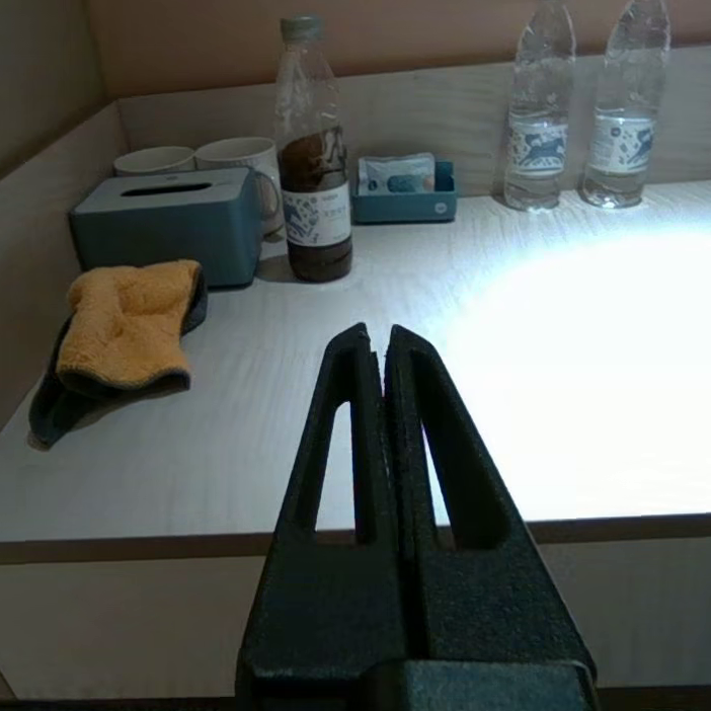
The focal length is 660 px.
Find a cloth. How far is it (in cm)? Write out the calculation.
Location: (116, 363)
Edges: (57, 340), (189, 371)
Size in pixels = √((189 - 57)² + (371 - 340)²) = 136 px
Actual size ≈ 9.7 cm
Distance = focal length · actual size / size in pixels = 660 · 9.7 / 136 = 47.1 cm
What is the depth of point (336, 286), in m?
0.64
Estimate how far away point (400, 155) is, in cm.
77.4
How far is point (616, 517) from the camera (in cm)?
37.2
